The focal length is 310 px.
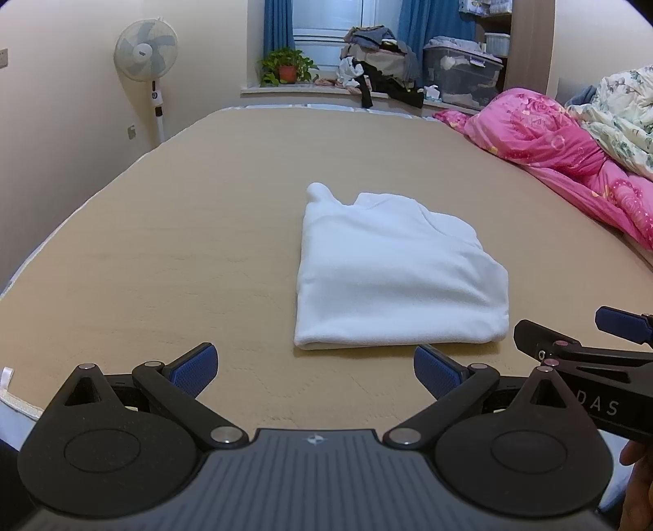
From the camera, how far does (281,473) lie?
0.165 ft

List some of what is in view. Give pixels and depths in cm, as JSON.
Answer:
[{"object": "pink quilt", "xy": [563, 151], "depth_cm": 74.4}, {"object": "tan bed", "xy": [163, 253], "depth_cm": 40.3}, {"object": "folded white garment", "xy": [396, 277], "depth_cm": 31.3}]

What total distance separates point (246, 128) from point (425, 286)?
932 mm

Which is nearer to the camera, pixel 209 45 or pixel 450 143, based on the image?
pixel 450 143

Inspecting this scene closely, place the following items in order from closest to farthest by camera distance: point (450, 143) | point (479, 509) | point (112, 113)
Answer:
point (479, 509) < point (450, 143) < point (112, 113)

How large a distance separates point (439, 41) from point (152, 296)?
7.712 ft

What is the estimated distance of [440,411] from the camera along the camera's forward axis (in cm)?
7.0

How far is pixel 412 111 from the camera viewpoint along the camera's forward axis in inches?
66.11

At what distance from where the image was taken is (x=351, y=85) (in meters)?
1.666

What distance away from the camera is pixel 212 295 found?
0.344m

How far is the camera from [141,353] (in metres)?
0.270

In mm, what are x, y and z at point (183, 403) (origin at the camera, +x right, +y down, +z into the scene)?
(-38, 34, 72)

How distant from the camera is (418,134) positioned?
1.035 m

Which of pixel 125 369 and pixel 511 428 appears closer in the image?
pixel 511 428

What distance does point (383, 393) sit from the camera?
258mm

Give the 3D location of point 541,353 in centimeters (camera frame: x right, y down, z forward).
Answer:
(11.6, 3.9, 12.6)

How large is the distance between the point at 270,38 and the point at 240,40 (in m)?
0.483

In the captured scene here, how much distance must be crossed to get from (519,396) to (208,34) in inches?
86.95
